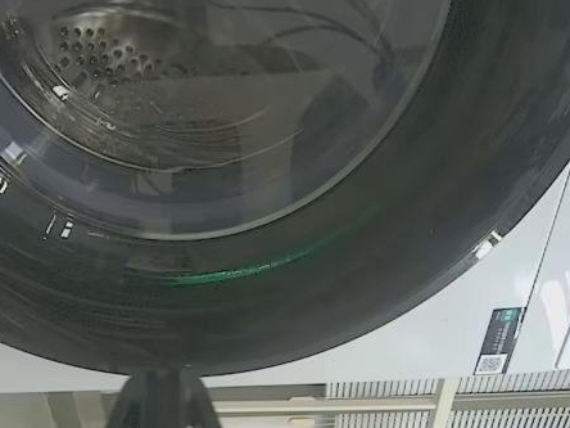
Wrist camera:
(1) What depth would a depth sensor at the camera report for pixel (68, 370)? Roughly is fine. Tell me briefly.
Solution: Looks like 47 cm.
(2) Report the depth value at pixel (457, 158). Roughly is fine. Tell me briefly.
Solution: I'd say 39 cm.
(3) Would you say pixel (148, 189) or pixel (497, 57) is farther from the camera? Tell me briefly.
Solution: Pixel (148, 189) is more distant.
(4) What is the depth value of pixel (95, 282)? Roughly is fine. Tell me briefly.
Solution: 40 cm or so.
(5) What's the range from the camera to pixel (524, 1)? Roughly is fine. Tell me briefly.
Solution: About 35 cm from the camera.
